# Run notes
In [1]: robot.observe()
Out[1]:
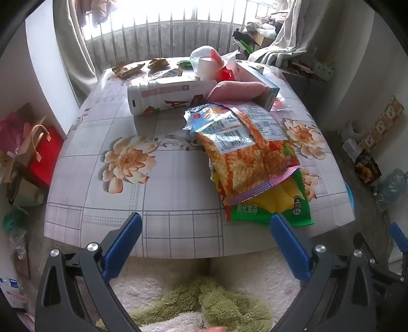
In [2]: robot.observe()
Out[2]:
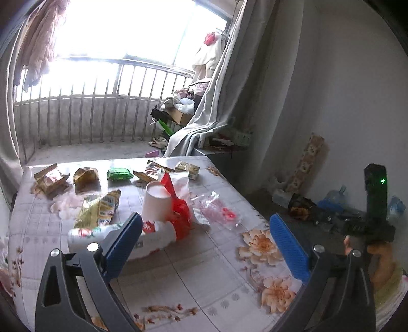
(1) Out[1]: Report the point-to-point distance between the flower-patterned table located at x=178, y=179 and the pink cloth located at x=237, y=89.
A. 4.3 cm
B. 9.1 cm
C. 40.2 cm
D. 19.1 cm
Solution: D
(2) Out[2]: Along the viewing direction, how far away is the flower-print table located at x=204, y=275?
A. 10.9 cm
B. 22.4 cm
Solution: B
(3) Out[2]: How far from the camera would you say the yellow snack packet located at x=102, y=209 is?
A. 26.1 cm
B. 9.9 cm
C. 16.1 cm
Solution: A
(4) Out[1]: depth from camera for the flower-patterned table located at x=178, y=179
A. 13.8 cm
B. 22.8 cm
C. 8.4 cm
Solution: B
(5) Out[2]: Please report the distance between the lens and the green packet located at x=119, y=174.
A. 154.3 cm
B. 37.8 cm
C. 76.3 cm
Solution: B
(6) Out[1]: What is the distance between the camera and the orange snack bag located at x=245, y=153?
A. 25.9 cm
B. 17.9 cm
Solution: B
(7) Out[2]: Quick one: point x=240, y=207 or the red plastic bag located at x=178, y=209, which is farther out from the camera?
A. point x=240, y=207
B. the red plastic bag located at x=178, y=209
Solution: A
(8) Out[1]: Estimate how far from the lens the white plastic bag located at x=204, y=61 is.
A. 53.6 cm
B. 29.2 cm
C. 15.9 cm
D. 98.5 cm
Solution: B
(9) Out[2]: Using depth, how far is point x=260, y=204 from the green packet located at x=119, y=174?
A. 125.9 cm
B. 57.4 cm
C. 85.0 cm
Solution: A
